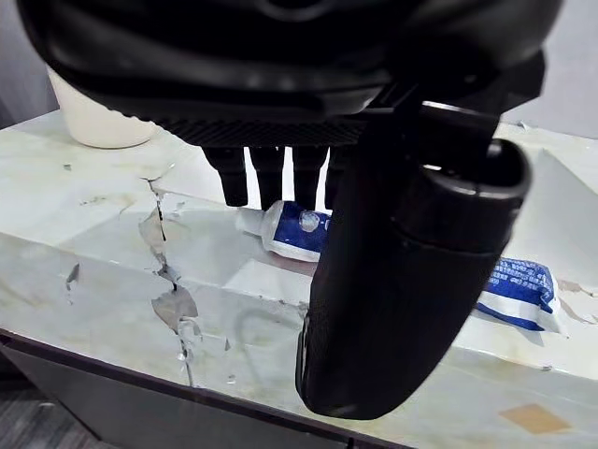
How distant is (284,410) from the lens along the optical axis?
23.5cm

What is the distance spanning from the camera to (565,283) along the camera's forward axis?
0.20m

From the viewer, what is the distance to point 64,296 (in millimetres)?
193

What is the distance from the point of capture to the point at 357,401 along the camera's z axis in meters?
0.08

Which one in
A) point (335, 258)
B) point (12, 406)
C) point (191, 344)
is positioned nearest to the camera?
point (335, 258)

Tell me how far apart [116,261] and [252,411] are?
0.18m

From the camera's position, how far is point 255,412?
255 mm

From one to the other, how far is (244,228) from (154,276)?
5.8cm

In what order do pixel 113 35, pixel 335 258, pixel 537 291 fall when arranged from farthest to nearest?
pixel 537 291, pixel 335 258, pixel 113 35

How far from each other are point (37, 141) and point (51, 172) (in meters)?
0.07

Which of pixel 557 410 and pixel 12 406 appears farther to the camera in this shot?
pixel 12 406

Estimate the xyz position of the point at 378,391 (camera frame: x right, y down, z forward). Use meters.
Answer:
(0.018, 0.041, 0.074)

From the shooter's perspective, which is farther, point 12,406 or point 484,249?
point 12,406

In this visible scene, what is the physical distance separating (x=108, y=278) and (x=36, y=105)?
77.9cm

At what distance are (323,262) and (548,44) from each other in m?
0.61

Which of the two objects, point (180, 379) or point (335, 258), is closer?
point (335, 258)

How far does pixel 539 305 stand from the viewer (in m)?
0.16

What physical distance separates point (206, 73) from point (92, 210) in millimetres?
199

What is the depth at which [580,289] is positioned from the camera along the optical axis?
193 mm

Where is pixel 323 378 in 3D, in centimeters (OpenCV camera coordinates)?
(0.3, 3.8, 7.6)

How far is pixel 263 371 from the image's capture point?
0.665 feet

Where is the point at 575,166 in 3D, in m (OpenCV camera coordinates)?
(0.421, -0.110, 0.445)

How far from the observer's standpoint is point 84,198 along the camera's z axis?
20.2 cm
